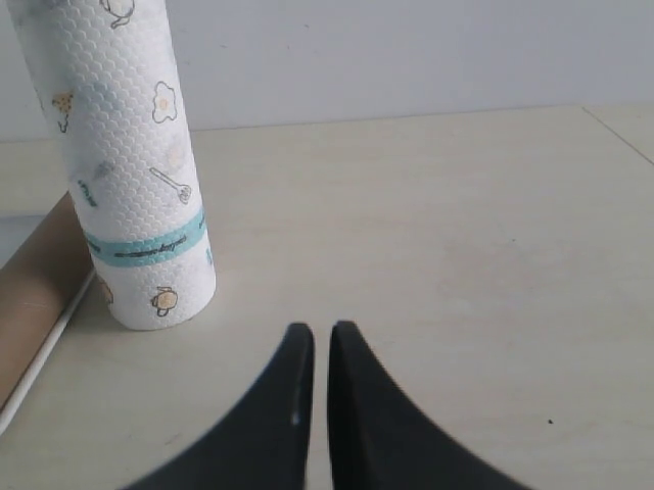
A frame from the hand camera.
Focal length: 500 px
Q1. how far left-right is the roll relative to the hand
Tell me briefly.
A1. 11.7 centimetres left, more or less.

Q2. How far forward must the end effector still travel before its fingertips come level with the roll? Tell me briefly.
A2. 19.5 centimetres more.

